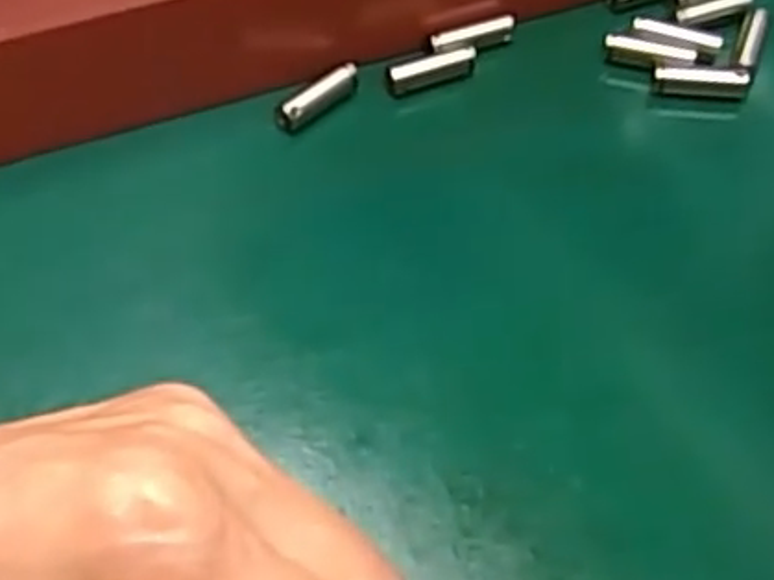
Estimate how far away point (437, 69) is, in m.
0.30
